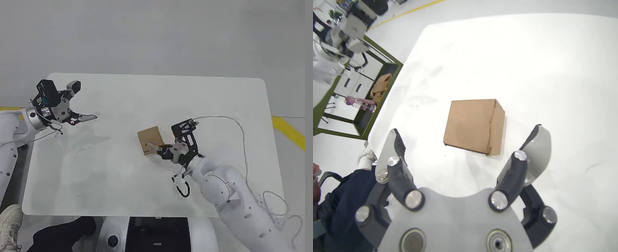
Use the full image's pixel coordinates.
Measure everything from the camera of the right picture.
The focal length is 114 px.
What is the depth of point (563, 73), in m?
0.201
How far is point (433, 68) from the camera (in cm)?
39.8
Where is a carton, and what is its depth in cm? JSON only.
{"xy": [469, 124], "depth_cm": 18.3}
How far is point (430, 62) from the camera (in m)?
0.414
